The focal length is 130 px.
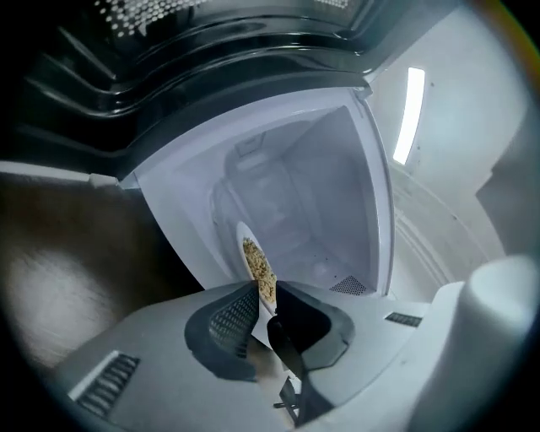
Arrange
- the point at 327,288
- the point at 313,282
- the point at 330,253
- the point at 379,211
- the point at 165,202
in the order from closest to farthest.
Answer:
the point at 165,202 < the point at 379,211 < the point at 327,288 < the point at 313,282 < the point at 330,253

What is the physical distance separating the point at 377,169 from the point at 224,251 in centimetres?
18.4

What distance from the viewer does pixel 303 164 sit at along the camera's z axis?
10.29 inches

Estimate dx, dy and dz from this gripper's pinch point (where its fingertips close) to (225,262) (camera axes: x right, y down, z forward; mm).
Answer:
(-50, -8, 3)

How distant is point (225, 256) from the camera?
11.6 cm

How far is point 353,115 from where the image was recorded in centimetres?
9.5

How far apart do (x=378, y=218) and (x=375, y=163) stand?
65mm

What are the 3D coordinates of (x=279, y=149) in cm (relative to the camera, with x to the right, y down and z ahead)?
(2.2, -15.0, 27.2)

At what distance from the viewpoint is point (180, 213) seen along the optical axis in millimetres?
89

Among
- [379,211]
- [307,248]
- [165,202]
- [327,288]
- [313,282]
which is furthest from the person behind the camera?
[307,248]

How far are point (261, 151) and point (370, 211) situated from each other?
0.814ft

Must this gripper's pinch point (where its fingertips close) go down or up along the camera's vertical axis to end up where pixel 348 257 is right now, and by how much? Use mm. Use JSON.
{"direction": "down", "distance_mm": 34}

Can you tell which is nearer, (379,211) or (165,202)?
(165,202)

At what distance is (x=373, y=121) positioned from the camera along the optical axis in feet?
0.32

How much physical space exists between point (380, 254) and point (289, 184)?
0.926 feet

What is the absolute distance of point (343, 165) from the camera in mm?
145

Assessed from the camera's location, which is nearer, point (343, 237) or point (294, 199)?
point (343, 237)

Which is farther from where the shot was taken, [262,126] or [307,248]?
[307,248]

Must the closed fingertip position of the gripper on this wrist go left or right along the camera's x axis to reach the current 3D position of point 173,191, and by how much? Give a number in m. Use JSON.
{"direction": "left", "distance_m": 0.083}

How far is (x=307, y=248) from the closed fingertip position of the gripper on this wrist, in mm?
278

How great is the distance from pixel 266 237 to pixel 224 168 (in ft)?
0.78

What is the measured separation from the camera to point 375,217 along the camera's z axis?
0.13m

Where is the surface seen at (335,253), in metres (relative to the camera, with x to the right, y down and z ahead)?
(0.158, 0.093, 0.282)

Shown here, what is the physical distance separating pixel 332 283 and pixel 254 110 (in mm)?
297

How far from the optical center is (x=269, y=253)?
1.301ft

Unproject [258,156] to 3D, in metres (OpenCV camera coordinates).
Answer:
(-0.028, -0.144, 0.294)

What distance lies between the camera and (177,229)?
91 millimetres
